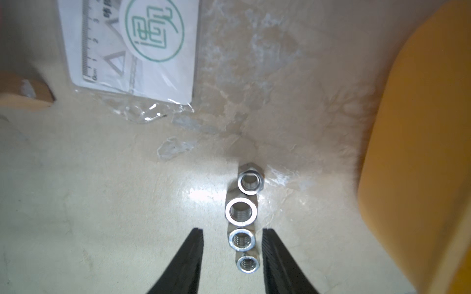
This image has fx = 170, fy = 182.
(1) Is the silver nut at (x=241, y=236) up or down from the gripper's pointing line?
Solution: Down.
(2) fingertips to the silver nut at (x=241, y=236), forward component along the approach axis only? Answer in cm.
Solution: 3.1 cm.
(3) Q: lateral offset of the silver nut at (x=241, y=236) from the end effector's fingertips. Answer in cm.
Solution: 0.6 cm to the right.
